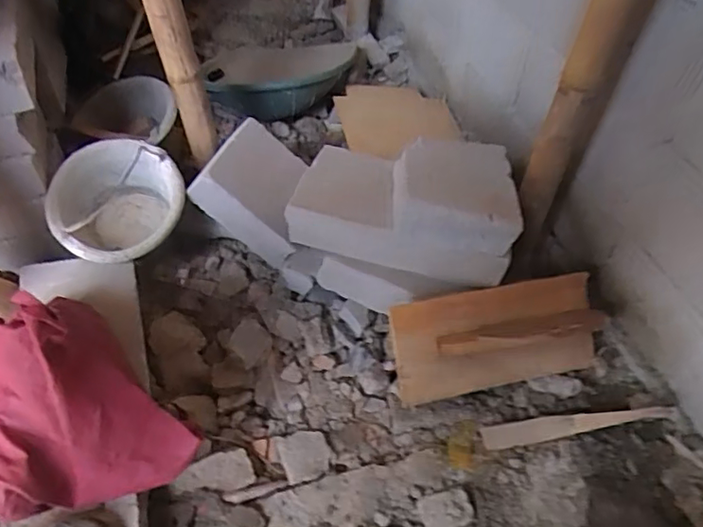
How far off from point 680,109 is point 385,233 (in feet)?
1.652

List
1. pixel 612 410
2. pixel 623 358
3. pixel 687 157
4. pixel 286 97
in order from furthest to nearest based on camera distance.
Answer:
pixel 286 97, pixel 623 358, pixel 612 410, pixel 687 157

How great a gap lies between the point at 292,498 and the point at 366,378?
267mm

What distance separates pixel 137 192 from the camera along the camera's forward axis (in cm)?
122.5

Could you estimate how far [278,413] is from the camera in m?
1.121

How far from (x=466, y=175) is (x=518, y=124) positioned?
417 mm

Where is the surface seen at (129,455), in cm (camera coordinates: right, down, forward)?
(-32.0, 27.4, 83.6)

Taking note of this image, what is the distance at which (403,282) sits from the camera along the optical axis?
1155 millimetres

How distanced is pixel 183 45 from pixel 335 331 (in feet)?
2.124

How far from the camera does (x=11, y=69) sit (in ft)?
2.886

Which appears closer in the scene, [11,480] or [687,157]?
[11,480]

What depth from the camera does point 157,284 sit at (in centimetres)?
123.5

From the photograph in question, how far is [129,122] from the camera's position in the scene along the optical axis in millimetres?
1375

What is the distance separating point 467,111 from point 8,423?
120.0 centimetres

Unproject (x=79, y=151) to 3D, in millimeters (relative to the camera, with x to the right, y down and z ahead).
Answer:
(-583, -239, 1195)

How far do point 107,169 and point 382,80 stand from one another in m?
0.852

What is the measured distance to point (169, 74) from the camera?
1.103 m

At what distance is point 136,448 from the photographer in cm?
83.8

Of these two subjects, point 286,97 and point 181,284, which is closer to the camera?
point 181,284

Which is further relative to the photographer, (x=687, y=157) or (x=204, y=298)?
(x=204, y=298)

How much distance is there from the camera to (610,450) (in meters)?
1.068

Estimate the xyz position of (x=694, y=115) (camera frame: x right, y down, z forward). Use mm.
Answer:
(508, -220, 868)

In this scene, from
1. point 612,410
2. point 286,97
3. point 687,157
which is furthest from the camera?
point 286,97
